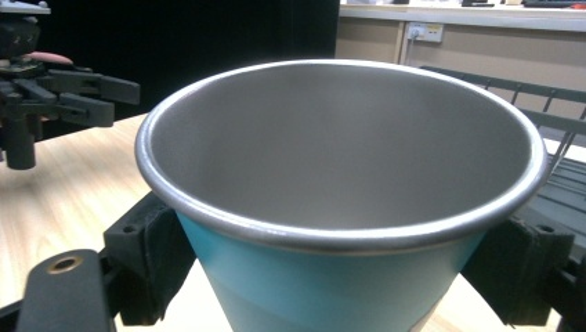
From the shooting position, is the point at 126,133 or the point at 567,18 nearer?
the point at 126,133

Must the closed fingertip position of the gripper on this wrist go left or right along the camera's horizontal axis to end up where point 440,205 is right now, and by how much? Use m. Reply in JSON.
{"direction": "right", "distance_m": 0.036}

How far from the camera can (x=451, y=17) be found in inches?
52.87

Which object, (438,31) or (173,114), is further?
(438,31)

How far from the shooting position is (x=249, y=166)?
0.12 metres

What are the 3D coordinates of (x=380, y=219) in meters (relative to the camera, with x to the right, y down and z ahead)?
(0.035, 0.021, 0.120)

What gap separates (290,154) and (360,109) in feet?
0.11

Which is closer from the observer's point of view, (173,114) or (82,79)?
(173,114)

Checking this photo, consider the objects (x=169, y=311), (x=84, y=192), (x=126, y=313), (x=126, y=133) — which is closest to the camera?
(x=126, y=313)

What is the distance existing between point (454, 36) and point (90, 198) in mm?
1563

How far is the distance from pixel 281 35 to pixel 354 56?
1.822 ft

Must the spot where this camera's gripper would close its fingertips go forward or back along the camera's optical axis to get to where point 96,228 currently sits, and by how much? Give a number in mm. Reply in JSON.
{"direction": "forward", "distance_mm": 156}

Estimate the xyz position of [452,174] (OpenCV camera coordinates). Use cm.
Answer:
(4.7, 0.3, 8.7)

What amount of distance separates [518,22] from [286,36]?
0.95m

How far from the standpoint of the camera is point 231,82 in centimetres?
9.8

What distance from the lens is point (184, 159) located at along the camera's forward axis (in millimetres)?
83

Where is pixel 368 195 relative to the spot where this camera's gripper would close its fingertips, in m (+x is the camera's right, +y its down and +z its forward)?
(0.023, 0.006, 0.012)

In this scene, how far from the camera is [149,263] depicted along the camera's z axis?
0.221ft

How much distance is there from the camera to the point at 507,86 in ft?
1.04

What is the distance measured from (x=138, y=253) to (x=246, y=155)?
0.06 metres

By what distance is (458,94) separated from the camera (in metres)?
0.09

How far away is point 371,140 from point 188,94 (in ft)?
0.23

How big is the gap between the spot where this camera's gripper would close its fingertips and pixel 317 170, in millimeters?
21

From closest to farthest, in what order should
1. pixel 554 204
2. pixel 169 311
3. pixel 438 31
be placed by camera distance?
pixel 169 311, pixel 554 204, pixel 438 31

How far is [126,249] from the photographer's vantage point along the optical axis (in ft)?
0.21

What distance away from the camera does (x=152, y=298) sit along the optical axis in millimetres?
69

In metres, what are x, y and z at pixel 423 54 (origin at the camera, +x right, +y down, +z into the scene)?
(0.654, -0.554, 1.491)
